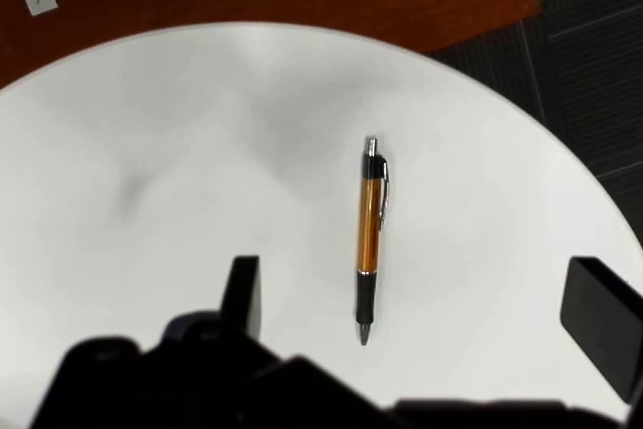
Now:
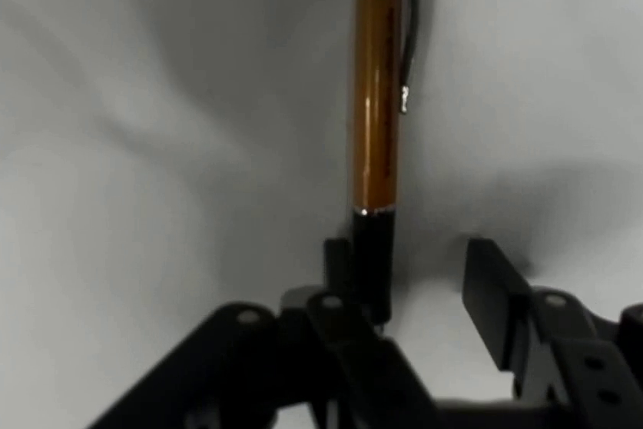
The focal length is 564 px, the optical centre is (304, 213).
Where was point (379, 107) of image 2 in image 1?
[362, 230]
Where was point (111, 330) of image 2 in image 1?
hidden
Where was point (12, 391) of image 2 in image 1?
hidden
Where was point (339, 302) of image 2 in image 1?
on the gripper
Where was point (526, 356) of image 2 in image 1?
on the gripper
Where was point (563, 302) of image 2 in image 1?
on the gripper
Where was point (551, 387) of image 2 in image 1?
on the gripper
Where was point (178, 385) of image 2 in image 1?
on the gripper
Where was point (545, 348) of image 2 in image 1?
on the gripper
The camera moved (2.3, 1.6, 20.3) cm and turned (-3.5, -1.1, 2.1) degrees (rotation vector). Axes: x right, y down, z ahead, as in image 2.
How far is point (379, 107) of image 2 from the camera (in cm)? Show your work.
Match in image 1: (362, 230)
Lens distortion: small
Corrected for the turn = (362, 230) rotated by (3.5, 1.1, -2.1) degrees = (373, 193)
Disparity in y = 193 - 107 = 86 px
Pixels from centre = 193 - 213 = -20 px
Depth = (focal length × move down - pixels from centre × move ahead) / disparity = (564 × 1.6 - (-20) × 20.3) / 86 = (902.4 - (-406)) / 86 = 1308.4 / 86 = 15.2 cm
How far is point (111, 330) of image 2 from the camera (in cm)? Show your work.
Match in image 1: hidden, so can't triangulate
Estimated depth ≈ 18.2 cm
